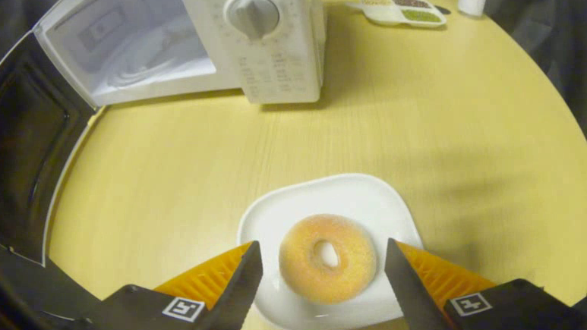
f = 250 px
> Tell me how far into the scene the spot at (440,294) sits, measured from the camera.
76 mm.
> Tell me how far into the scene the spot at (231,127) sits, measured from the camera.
268 mm.
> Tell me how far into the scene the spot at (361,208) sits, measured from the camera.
190 mm.
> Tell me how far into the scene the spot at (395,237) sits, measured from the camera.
172 mm.
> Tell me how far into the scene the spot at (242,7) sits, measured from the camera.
139 mm.
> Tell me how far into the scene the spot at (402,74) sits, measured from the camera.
259 mm.
